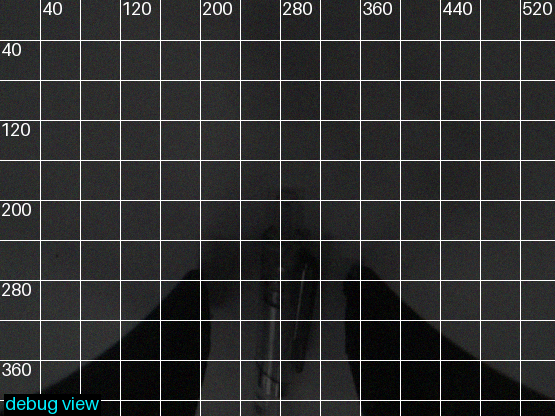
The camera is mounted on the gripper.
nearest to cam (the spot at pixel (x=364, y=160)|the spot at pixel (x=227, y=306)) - the spot at pixel (x=364, y=160)
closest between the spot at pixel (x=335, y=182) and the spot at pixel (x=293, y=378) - the spot at pixel (x=335, y=182)
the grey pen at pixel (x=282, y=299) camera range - 113 mm
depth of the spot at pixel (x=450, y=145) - 104 mm
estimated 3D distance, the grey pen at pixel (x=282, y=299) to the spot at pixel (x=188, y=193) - 37 mm
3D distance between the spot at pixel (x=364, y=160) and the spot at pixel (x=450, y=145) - 21 mm
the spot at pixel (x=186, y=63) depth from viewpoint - 97 mm
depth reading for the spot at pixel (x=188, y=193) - 111 mm
